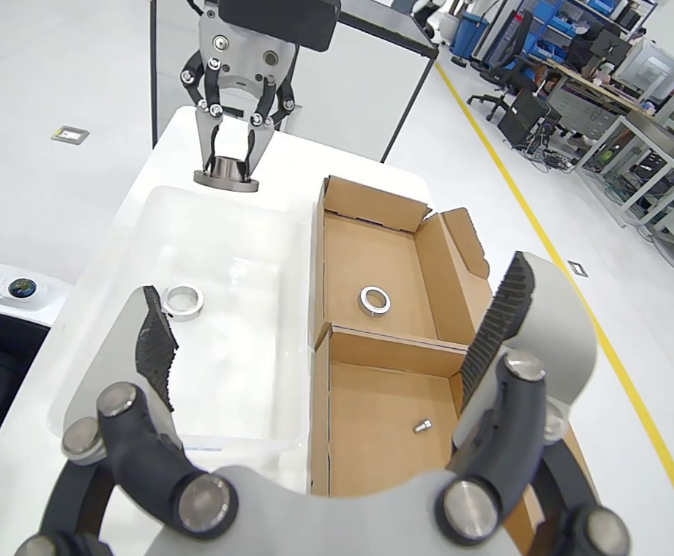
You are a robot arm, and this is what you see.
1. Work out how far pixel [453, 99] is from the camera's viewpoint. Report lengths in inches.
149.5 in.
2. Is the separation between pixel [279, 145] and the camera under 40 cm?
No.
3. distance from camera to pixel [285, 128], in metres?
1.089 m.
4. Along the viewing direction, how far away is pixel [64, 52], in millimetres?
2085 mm.
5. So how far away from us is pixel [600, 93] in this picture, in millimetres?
3264 mm.
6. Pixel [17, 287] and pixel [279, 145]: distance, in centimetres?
57.7 cm.
